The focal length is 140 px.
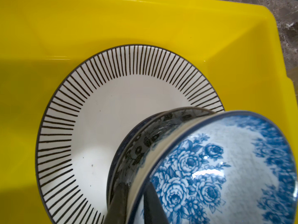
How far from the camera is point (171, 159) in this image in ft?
0.388

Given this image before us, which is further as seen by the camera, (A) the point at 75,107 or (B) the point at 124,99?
(B) the point at 124,99

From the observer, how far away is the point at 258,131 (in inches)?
3.96

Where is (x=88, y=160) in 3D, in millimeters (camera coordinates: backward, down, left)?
(-143, 49, 65)

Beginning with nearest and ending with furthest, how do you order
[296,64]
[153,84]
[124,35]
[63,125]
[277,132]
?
[277,132]
[63,125]
[124,35]
[153,84]
[296,64]

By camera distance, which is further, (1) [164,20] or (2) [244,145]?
(1) [164,20]

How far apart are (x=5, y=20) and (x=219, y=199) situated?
0.230 m

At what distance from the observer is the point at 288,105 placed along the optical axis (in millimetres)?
161

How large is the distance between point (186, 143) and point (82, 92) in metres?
0.108

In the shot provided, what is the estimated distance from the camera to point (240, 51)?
194 millimetres

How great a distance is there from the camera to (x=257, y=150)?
11.1 centimetres

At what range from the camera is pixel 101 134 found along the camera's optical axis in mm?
151

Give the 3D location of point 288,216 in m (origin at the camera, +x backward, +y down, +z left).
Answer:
(-0.106, 0.067, -0.096)

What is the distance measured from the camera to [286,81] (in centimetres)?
16.5

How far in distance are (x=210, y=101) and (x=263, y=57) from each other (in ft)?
0.238

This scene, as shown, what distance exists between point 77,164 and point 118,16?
139 mm

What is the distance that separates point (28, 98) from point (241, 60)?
0.272 m

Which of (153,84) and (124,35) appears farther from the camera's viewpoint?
(153,84)

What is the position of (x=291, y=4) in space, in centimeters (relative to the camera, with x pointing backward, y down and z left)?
(-36.3, -23.4, -33.0)

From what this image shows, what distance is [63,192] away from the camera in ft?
0.388

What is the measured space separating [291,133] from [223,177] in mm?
90

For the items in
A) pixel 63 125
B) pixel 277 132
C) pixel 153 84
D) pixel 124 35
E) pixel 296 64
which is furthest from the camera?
pixel 296 64

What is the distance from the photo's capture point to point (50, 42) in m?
0.137
